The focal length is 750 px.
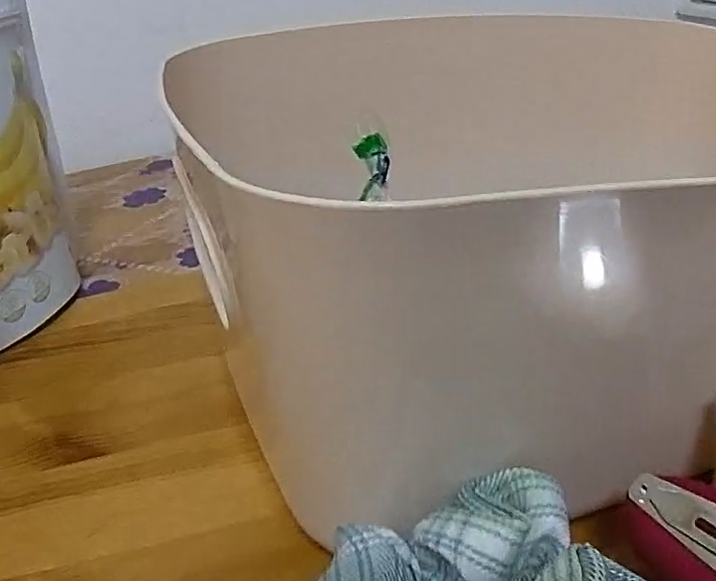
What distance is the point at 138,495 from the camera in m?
0.24

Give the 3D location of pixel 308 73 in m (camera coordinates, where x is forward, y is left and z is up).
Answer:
(0.312, 0.023, 0.094)

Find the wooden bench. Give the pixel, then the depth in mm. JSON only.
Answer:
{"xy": [43, 456], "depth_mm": 258}

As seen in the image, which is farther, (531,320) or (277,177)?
(277,177)

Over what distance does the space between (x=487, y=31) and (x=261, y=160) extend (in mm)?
120

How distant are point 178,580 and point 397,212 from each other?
0.452ft

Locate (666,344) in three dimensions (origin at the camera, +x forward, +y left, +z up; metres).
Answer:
(0.169, -0.075, -0.012)

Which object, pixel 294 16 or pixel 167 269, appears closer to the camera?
pixel 167 269

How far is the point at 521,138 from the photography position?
0.36m

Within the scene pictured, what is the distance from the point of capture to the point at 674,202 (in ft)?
0.47

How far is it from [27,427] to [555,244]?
0.22 meters

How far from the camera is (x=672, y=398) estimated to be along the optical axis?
7.24 inches

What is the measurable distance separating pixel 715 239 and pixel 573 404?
0.172 ft

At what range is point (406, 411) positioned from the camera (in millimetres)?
161

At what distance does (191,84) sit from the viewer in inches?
11.08

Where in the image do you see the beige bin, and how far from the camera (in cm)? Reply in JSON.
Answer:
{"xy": [541, 287], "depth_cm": 14.8}

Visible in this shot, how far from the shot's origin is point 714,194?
0.478 feet

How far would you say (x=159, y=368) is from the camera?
0.987 feet

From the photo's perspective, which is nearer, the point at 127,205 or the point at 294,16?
the point at 127,205
